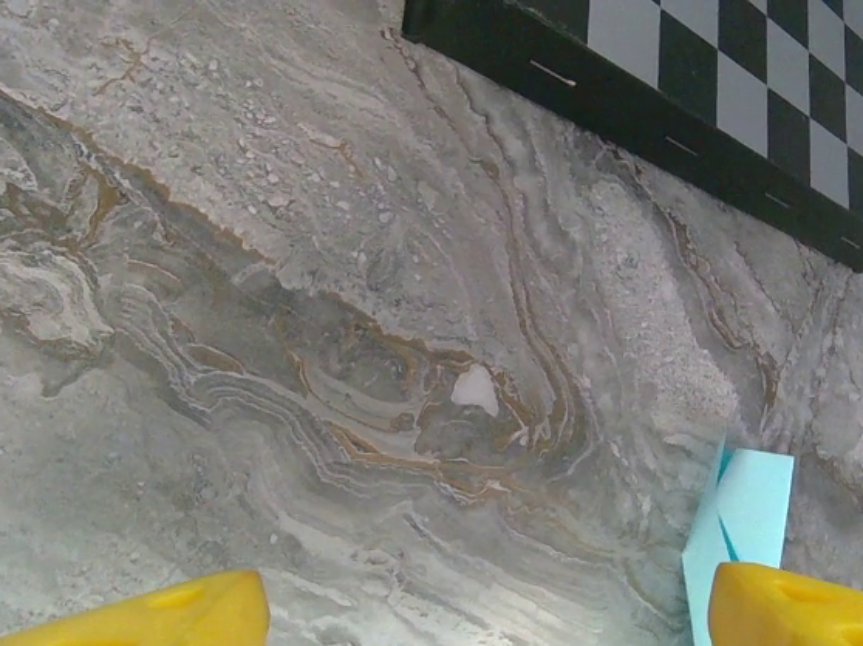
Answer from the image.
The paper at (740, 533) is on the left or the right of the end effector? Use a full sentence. To center on the paper at (740, 533), the arm must translate right.
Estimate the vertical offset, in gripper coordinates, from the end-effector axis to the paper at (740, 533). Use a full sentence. The TCP, moving up or down in gripper coordinates to center on the paper at (740, 533), needs to go 11.5 cm down.
